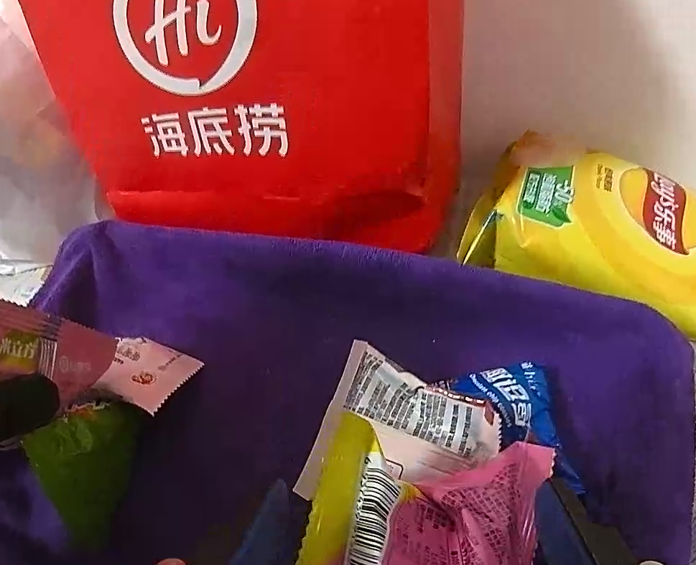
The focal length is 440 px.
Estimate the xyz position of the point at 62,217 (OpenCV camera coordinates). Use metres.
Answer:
(-0.219, -0.061, 0.288)

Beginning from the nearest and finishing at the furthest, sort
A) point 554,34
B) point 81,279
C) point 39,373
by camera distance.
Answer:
point 39,373
point 554,34
point 81,279

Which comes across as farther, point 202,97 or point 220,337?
point 220,337

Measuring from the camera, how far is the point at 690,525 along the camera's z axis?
4.25 inches

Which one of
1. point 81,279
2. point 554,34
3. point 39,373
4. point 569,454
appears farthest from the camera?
point 81,279

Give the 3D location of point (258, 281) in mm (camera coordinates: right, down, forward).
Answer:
(-47, -2, 229)

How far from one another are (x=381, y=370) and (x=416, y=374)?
3.1 cm

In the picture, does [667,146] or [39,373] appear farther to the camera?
[667,146]

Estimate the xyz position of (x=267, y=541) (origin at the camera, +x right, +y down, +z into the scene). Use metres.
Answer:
(-0.020, 0.057, 0.086)

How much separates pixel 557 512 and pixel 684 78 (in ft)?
0.89

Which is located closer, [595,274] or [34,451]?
[34,451]

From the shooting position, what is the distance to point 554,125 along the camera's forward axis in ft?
0.85

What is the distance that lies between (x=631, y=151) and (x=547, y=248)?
0.420 feet

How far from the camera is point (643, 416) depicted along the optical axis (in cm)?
14.3

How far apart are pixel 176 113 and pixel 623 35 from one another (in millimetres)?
253

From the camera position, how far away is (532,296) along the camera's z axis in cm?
18.6

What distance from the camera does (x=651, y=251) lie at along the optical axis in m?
0.19

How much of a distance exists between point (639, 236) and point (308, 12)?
0.19 meters

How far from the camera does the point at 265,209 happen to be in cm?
23.6

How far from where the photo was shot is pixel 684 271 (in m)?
0.18

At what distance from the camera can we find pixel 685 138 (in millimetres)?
223

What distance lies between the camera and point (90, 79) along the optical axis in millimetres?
203

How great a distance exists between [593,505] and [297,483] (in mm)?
120
